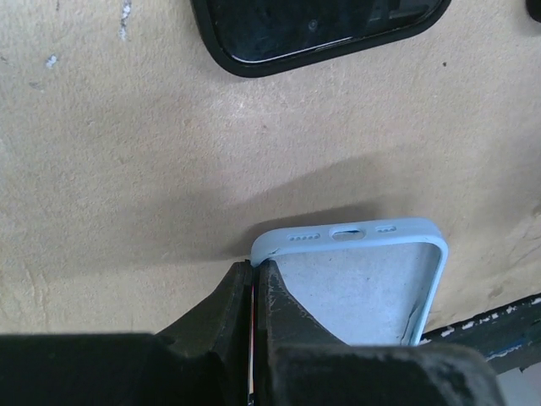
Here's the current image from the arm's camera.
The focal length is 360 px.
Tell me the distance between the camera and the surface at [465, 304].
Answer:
0.257 m
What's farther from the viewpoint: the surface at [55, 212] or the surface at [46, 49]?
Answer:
the surface at [55, 212]
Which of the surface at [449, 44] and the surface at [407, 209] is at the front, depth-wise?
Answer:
the surface at [449, 44]
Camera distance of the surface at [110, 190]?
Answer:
0.121 m
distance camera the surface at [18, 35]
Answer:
0.090 m
